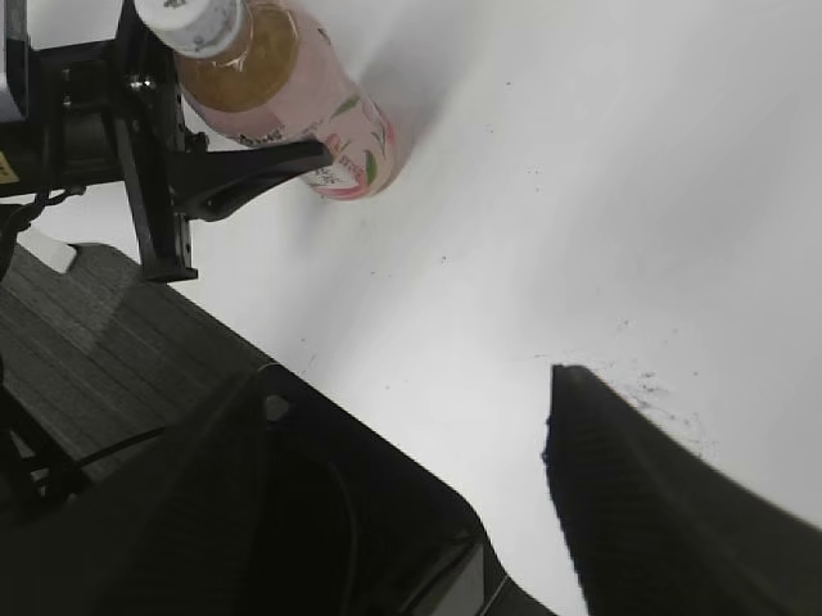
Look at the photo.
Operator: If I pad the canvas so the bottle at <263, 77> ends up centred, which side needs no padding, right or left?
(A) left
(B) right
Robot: B
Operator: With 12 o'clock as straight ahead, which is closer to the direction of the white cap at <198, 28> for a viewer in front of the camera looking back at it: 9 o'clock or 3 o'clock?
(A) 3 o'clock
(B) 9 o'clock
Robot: A
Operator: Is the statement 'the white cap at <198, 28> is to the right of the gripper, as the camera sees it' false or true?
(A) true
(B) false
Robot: B
